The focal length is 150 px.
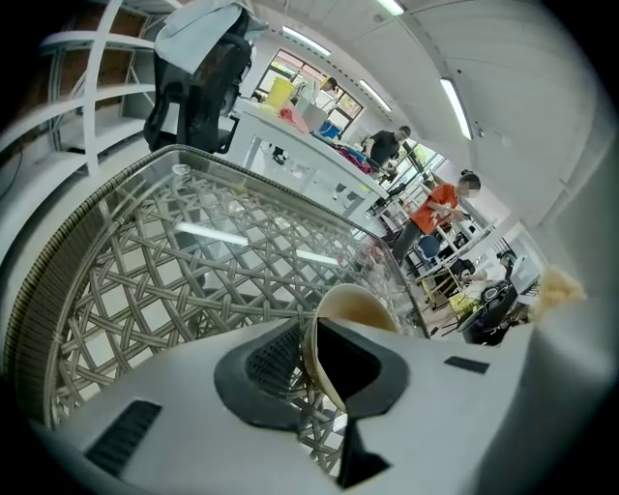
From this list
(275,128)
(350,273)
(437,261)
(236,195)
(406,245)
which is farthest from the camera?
(437,261)

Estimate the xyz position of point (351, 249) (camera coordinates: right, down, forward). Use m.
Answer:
(0.094, 0.007, 0.322)

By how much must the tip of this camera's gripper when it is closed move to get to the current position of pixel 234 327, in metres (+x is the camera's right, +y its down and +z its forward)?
(-0.078, 0.022, 0.008)

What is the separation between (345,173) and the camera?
1.505ft

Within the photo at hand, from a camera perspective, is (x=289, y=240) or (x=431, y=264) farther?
(x=431, y=264)

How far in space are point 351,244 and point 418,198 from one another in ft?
13.492

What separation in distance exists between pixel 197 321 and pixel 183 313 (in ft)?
0.049

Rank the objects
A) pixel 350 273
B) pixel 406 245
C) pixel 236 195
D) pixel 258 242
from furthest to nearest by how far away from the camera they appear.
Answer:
pixel 406 245 > pixel 350 273 > pixel 236 195 > pixel 258 242

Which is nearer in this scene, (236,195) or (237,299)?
(237,299)

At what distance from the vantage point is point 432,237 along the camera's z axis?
2.262 metres

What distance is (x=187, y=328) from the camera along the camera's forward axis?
0.093 metres

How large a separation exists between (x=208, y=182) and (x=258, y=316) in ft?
0.733

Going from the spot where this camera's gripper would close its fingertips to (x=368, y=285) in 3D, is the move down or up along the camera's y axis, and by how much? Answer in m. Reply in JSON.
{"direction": "down", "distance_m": 0.025}

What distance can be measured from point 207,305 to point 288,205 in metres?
0.227

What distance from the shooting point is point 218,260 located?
0.481 ft

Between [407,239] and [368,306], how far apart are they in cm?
151.2

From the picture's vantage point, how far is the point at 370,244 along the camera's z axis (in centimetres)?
39.8

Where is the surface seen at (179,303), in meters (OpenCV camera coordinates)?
(-0.117, 0.051, 0.100)

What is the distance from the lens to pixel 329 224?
330mm

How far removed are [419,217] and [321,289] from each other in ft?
5.009

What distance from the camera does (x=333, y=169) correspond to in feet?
1.450

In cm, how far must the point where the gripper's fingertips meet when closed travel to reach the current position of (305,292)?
8.0

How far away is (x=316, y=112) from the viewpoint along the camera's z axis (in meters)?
0.396

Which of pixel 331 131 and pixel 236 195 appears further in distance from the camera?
pixel 331 131

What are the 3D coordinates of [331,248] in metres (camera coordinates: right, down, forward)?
(0.042, 0.004, 0.283)

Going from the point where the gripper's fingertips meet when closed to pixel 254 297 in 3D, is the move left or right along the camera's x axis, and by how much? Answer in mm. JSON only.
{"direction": "left", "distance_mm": 67}

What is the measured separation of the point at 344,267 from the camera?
0.270 metres
